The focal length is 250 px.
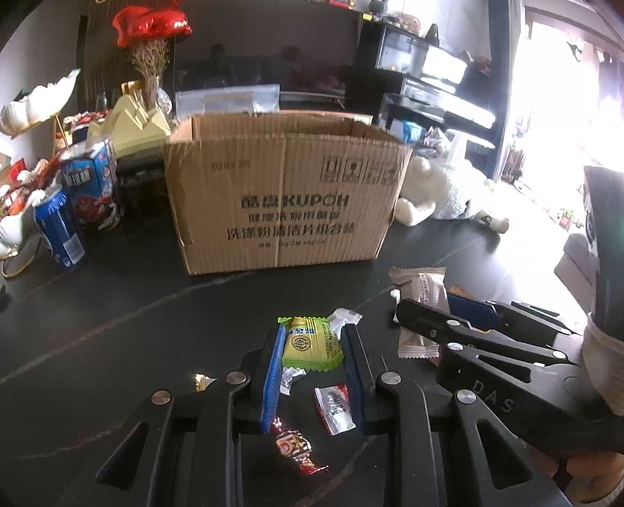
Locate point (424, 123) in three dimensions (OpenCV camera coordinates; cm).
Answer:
(81.8, -96.8, 155.3)

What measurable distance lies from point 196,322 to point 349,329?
17.5 centimetres

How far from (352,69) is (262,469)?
196.7 centimetres

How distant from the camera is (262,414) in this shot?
63 millimetres

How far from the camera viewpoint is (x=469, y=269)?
34.0cm

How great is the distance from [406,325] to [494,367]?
0.245 feet

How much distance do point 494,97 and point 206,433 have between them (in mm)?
2620

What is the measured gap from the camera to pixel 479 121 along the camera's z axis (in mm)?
1524

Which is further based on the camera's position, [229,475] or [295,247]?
[295,247]

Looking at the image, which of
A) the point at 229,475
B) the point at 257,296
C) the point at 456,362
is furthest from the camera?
the point at 257,296

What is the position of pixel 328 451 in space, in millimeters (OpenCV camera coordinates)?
(12, 151, 150)

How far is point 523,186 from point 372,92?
2.724 metres

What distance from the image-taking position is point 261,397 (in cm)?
6.9

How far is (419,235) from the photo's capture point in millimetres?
386

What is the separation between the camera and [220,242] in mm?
237

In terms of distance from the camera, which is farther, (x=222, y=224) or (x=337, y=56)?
(x=337, y=56)

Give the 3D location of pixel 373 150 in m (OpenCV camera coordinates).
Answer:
(0.054, -0.092, 0.207)

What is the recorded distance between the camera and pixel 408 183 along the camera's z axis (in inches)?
17.53

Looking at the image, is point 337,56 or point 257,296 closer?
point 257,296

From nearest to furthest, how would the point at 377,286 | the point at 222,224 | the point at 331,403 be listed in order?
1. the point at 331,403
2. the point at 222,224
3. the point at 377,286

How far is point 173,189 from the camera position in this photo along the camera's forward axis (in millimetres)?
185

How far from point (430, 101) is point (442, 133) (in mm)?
1094

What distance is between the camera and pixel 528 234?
1.645 feet
